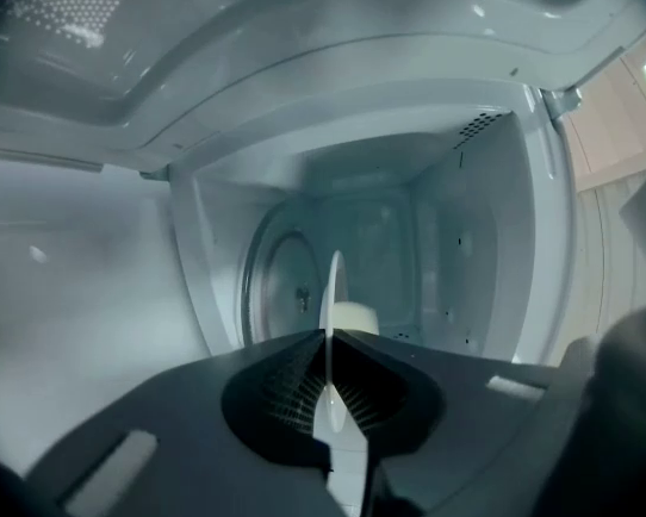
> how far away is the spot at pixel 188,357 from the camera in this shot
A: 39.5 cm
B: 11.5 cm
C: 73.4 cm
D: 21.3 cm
B
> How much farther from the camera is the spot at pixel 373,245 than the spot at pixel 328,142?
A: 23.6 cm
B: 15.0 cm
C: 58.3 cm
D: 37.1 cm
A
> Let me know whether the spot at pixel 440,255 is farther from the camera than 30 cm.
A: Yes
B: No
B
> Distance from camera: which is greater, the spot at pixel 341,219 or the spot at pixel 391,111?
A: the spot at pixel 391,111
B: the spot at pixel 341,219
B
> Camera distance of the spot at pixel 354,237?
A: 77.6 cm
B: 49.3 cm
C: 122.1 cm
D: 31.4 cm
D
